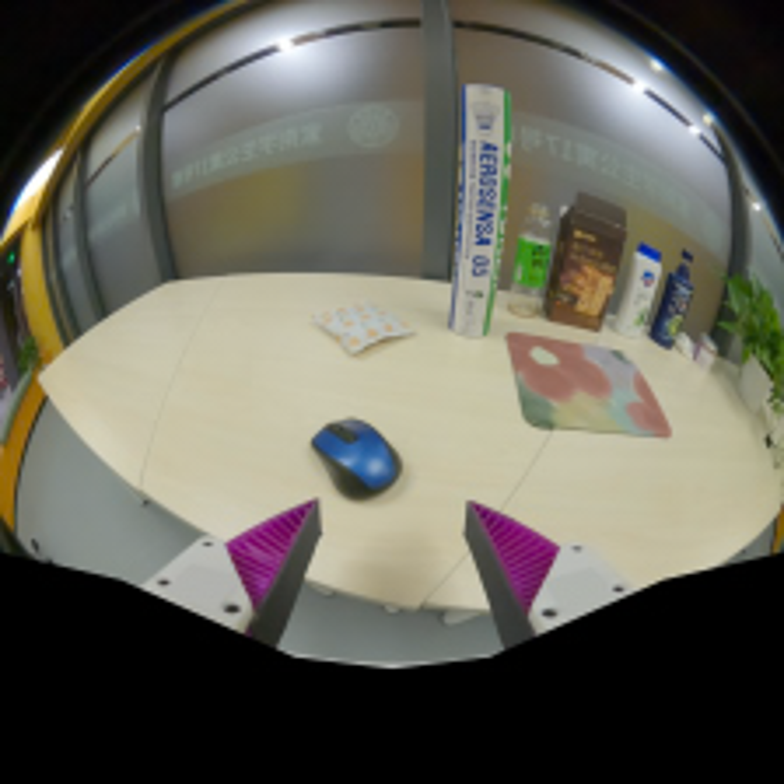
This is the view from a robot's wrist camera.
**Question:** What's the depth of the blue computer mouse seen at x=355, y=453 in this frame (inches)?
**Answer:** I'd estimate 9.8 in.

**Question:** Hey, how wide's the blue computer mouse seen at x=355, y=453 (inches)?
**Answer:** It measures about 2.1 in.

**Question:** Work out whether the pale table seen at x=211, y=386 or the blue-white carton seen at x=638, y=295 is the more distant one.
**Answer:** My answer is the blue-white carton.

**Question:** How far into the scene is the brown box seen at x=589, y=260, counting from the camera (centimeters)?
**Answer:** That's 41.0 cm.

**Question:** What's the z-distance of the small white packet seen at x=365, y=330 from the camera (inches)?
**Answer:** The depth is 16.5 in.

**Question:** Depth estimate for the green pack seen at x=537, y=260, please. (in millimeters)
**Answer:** I'd estimate 440 mm.

